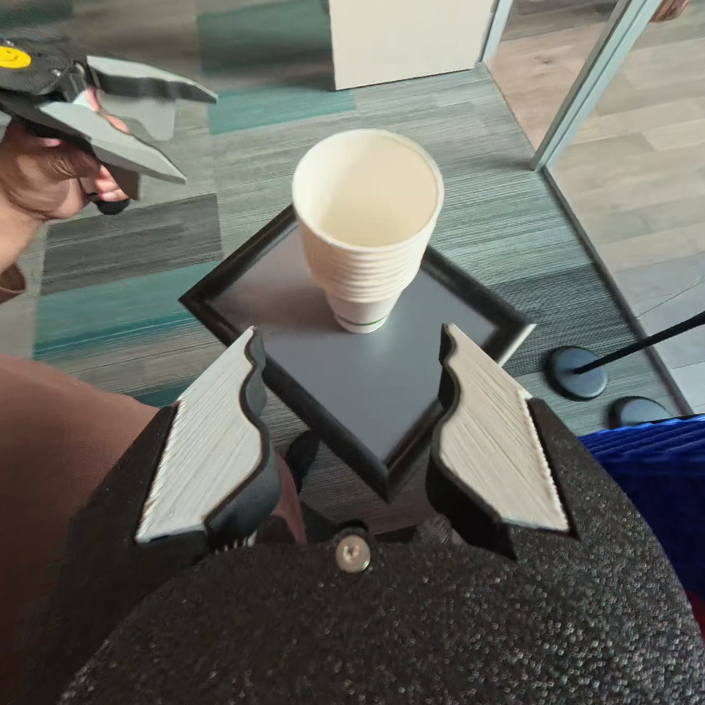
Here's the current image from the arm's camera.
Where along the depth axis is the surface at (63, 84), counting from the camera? 25 cm.
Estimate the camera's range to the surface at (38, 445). 18 cm.
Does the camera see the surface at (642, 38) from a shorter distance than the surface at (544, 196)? Nope.
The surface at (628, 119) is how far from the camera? 182 cm.
